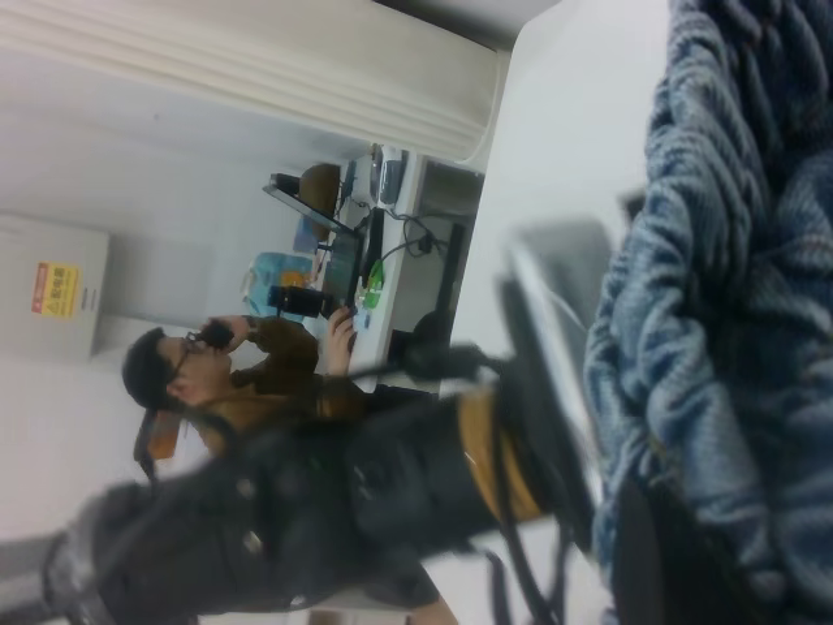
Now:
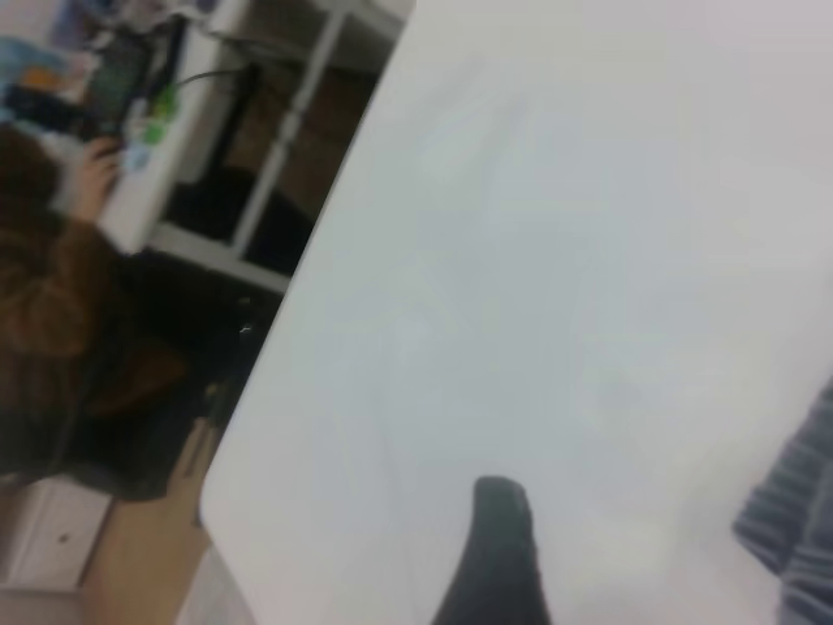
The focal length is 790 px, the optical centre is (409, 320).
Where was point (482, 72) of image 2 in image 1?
[517, 209]
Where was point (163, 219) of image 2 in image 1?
[388, 359]
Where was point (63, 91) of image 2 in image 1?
[309, 283]
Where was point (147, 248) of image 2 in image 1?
[381, 386]
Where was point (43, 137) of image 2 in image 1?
[300, 322]
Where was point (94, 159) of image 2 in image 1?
[336, 326]
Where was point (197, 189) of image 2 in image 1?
[411, 334]
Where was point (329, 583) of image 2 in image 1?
[478, 563]
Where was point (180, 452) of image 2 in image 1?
hidden
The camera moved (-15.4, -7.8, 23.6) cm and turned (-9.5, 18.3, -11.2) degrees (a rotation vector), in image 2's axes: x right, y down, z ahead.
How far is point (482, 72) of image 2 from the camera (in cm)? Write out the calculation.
In image 1: (517, 209)
Lens distortion: small
With the camera's turn undone = (517, 209) rotated by (9.5, -18.3, 11.2) degrees = (297, 69)
Parallax in x = 297 - 482 = -185 px
Pixels from centre = 297 - 409 = -112 px
Depth = (focal length * move right - pixels from centre * move ahead) / parallax = (790 * (-15.4) - (-112) * 23.6) / (-185) = (-12166 - (-2643.2)) / (-185) = -9522.8 / (-185) = 51.5 cm
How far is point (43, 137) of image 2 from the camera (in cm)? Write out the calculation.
In image 1: (300, 322)
Lens distortion: small
With the camera's turn undone = (300, 322) rotated by (9.5, -18.3, 11.2) degrees = (34, 132)
Parallax in x = 34 - 43 = -9 px, too small to triangulate
Estimated depth ~ 229.3 cm
